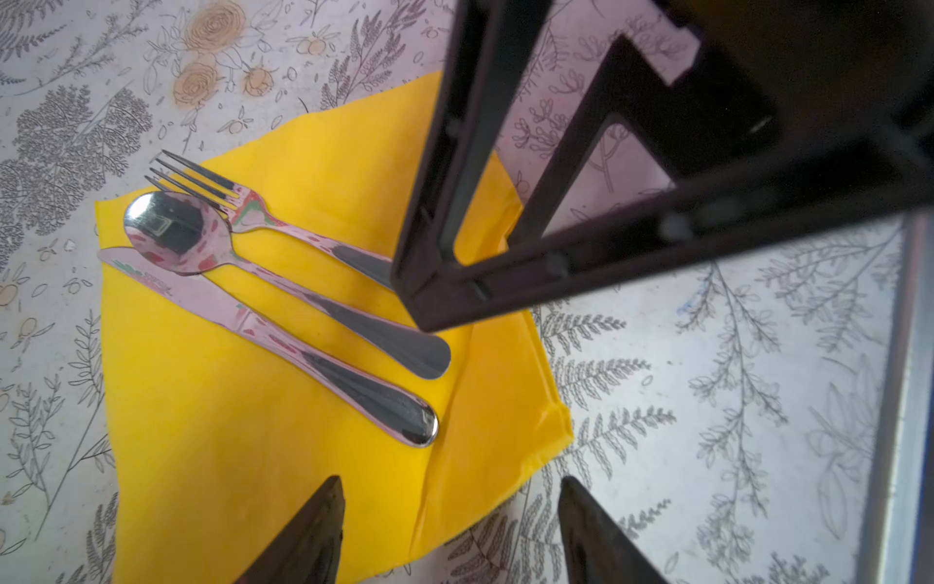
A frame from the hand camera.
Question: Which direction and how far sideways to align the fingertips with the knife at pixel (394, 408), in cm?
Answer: left: 2.3cm

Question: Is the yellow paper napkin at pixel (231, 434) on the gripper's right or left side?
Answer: left

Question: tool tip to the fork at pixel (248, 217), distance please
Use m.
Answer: approx. 0.153m

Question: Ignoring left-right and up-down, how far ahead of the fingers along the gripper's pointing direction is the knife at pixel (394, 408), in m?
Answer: approx. 0.041m

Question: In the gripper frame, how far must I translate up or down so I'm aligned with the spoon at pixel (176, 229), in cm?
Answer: up: 5.0cm

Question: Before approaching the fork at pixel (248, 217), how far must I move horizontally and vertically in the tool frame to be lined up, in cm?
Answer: left: 10.0cm; up: 5.2cm

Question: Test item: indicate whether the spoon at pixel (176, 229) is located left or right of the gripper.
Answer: left

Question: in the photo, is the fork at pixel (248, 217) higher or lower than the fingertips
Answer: higher

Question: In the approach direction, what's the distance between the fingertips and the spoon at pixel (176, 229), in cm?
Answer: approx. 8.8cm

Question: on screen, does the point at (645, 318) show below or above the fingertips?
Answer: above

